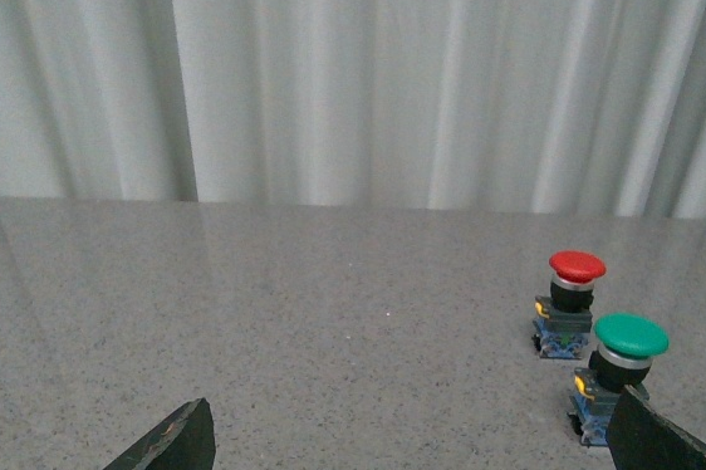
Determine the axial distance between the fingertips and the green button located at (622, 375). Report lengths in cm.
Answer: 13.9 centimeters
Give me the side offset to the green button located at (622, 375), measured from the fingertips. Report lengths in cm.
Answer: right 13.5 centimeters
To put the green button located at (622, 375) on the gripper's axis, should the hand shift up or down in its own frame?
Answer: down
